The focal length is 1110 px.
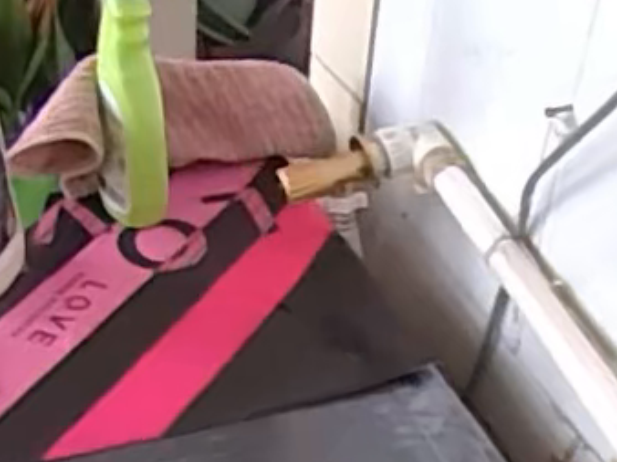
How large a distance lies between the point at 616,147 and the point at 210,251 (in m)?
0.328

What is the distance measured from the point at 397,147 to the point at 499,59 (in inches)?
4.34

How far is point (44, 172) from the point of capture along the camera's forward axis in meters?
0.869

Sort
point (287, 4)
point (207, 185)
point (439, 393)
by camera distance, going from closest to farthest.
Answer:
point (439, 393), point (207, 185), point (287, 4)

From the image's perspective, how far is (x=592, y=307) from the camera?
0.729m

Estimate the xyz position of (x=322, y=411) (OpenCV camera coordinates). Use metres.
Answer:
(0.009, 0.121, 0.739)

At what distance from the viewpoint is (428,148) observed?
2.796ft

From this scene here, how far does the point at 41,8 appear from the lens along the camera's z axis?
5.900 ft

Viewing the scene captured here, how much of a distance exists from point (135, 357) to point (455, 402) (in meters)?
0.222

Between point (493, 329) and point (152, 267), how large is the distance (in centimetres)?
26.3

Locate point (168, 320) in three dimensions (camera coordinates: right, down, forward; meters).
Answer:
(-0.102, 0.065, 0.803)

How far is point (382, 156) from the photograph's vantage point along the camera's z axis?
85.3 cm

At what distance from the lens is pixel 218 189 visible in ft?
3.094

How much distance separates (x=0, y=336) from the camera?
0.776 meters

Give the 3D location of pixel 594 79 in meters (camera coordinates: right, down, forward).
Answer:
(0.173, -0.091, 0.696)

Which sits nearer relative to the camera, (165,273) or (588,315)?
(588,315)

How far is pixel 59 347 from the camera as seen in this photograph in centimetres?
77.4

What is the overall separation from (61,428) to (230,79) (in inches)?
13.99

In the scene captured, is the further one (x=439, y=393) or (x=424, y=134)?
(x=424, y=134)

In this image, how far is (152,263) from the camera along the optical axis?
0.856 metres

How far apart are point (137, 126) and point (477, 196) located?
0.866 feet

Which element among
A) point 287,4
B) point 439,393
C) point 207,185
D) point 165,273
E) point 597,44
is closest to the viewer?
point 597,44

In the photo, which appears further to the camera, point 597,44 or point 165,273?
point 165,273
